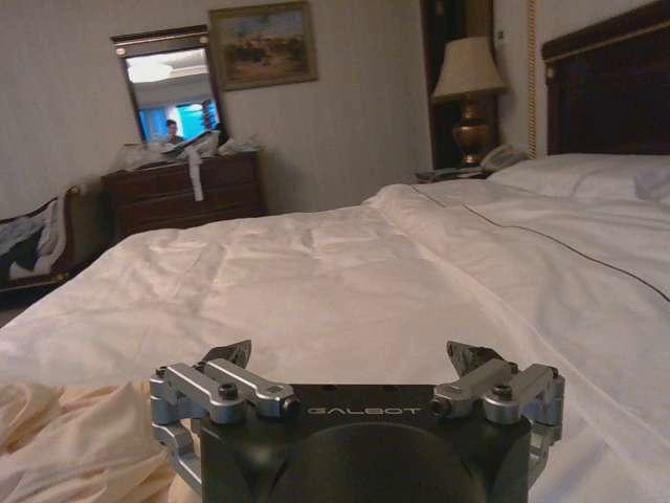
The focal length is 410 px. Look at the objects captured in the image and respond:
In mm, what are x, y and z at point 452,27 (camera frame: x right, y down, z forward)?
(1032, -1910, 3428)

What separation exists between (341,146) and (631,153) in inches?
97.25

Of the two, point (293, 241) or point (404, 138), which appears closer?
point (293, 241)

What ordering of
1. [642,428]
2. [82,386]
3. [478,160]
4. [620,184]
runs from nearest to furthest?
[642,428], [82,386], [620,184], [478,160]

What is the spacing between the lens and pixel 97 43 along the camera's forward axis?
3.274 metres

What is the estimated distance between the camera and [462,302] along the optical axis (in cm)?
71.7

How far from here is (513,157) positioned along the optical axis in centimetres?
220.8

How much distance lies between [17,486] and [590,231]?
0.924 m

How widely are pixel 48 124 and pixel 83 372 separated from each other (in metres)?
3.548

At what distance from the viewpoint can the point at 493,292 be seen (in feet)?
2.231

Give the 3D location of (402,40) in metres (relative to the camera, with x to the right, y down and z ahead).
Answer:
(0.637, -1.885, 3.589)

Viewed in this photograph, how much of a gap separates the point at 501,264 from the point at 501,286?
7.6cm

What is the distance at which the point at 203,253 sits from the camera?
135.7cm

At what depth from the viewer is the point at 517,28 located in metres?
2.258

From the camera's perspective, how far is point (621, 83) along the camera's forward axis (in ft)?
5.246

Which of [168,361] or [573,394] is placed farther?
[168,361]

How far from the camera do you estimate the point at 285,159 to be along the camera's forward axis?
12.178ft

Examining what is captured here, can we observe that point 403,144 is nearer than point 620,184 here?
No

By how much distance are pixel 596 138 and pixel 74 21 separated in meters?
3.740

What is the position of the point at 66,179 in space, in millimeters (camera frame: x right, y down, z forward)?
(-2272, -643, 3502)

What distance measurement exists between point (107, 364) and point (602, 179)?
1492 millimetres

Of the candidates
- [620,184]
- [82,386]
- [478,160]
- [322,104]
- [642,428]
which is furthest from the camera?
[322,104]

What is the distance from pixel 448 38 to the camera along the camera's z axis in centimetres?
344.3
